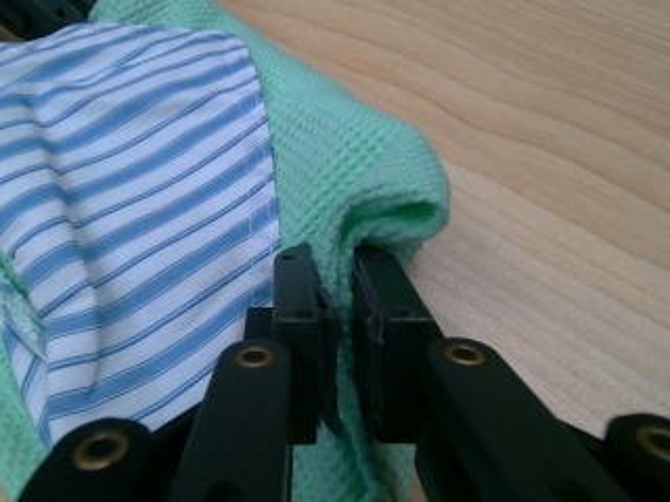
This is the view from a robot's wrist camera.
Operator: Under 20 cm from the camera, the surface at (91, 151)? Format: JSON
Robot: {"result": true}
